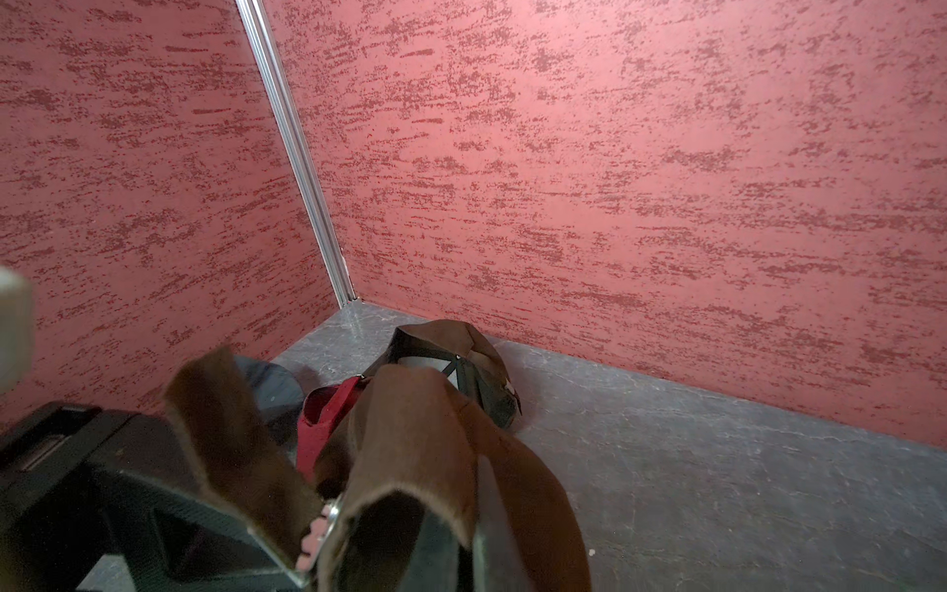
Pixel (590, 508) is 0 mm above the table.
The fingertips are 330 mm off the table.
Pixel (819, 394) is 39 mm above the table.
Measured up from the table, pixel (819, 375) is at 67 mm.
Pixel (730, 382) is 22 mm above the table.
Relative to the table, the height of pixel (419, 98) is 410 mm.
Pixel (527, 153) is 327 mm above the table.
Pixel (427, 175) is 296 mm above the table.
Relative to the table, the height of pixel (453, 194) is 266 mm.
